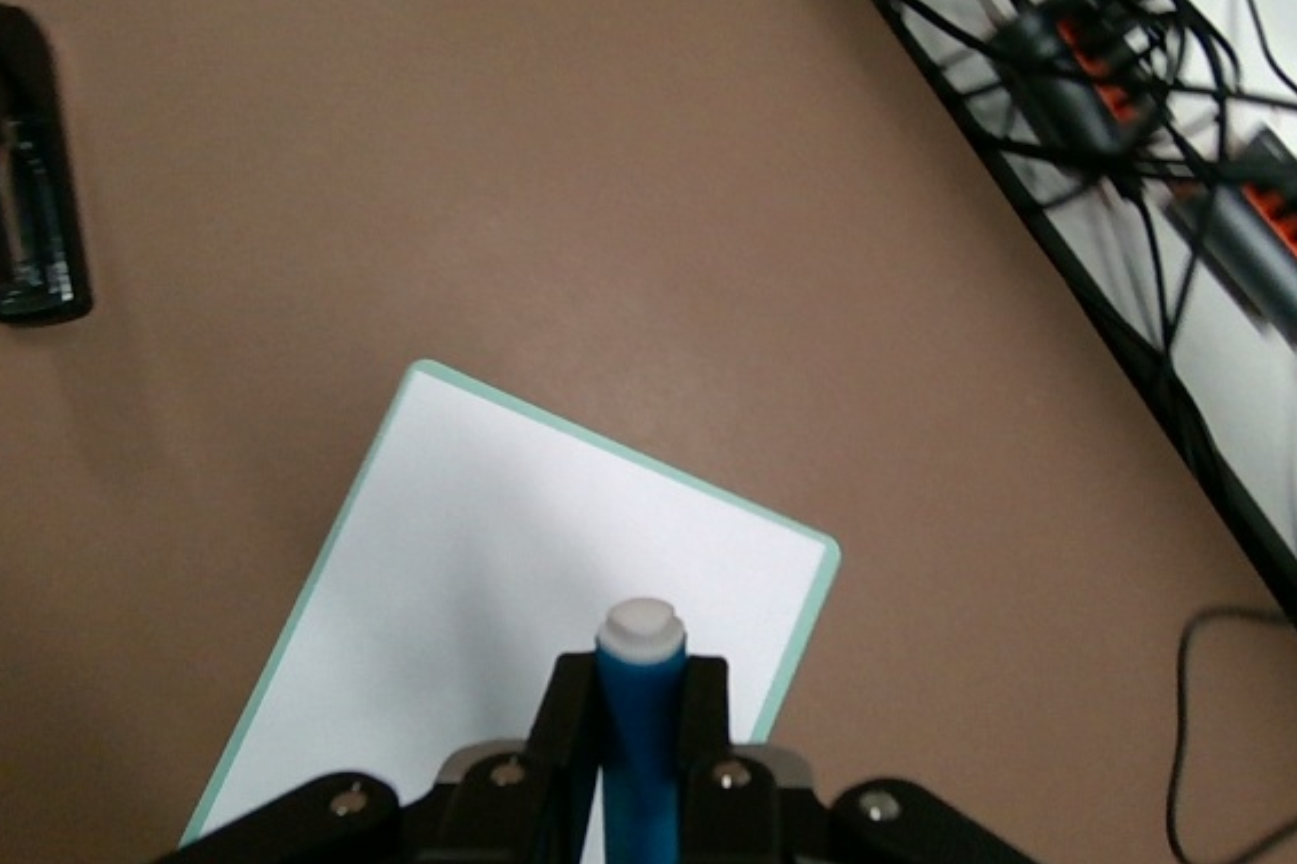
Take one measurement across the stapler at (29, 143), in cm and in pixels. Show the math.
True size ≈ 13.3 cm
Endpoints: (29, 17), (29, 324)
Size in pixels = 324 - 17 = 307 px
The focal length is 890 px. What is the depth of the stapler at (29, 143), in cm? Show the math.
Distance = focal length × true size / size in pixels = 890 × 13.3 / 307 = 38.6 cm
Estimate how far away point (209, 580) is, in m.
0.392
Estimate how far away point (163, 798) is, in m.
0.381
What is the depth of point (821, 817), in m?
0.116
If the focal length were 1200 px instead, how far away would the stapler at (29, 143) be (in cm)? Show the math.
Distance = focal length × true size / size in pixels = 1200 × 13.3 / 307 = 52.0 cm
